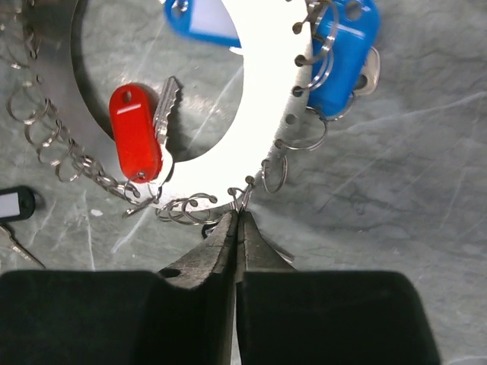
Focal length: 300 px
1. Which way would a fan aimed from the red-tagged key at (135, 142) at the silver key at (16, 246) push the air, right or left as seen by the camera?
Left.
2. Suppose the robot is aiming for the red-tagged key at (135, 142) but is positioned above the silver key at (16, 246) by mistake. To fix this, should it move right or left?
Right.
